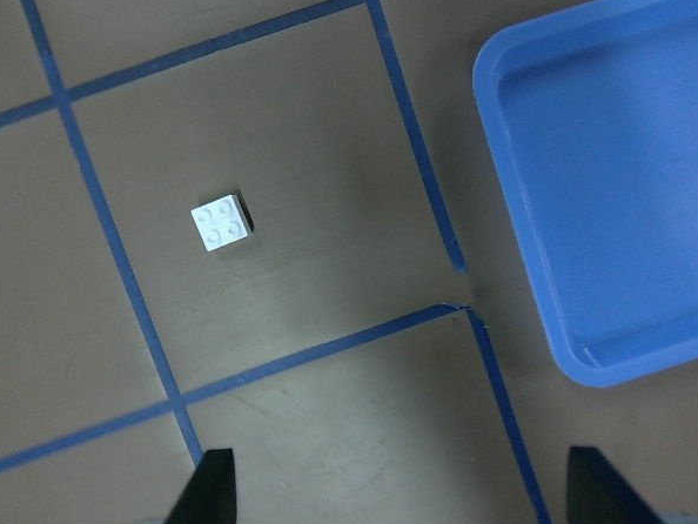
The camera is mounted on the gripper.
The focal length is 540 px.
Query: How far does the camera sit from the block seen at (222, 224)? Reply in plain English.
Result: The block seen at (222, 224) sits about 40.2 centimetres away.
Query: How far does the point at (510, 24) sit from the tray seen at (594, 370)? Reply in plain English.
Result: 26.0 centimetres or so.
Query: Is the point at (12, 108) more distant from the camera than 50 centimetres?
Result: nope
Query: What is the Euclidean distance between the block seen at (222, 224) and the point at (563, 351)? Reply in plain English.
Result: Close to 26.3 centimetres.
Query: Tell me the distance from the camera to the point at (344, 229). Reply in plain English.
Result: 41.3 centimetres from the camera.
